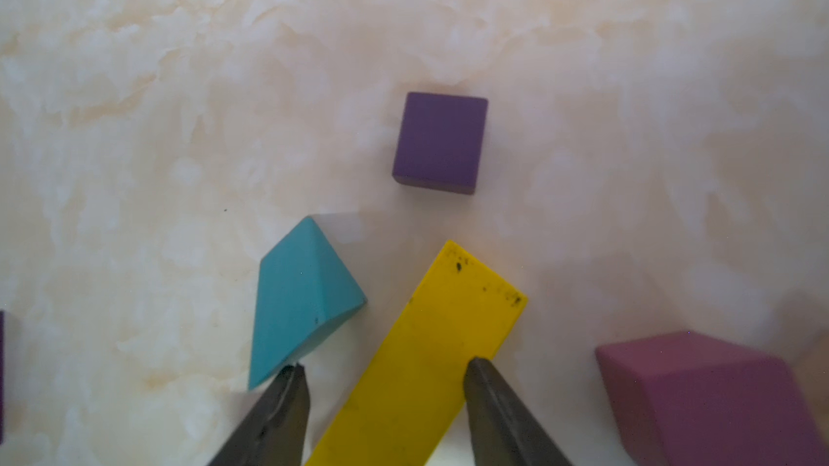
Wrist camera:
Q: Suppose the robot is aiming for the pink block at pixel (x=719, y=433) but is positioned above the long yellow bar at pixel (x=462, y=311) by mistake. To fix this, should it move right or left?
A: right
Q: In a camera frame with z pointing forward, is the z-offset from the pink block at pixel (x=719, y=433) to the purple cube at pixel (x=445, y=119) negative or positive?
A: positive
Q: In normalised coordinates running from -1 at the left edge to +1 at the right edge, is the pink block at pixel (x=719, y=433)'s horizontal coordinate negative or positive?
A: positive
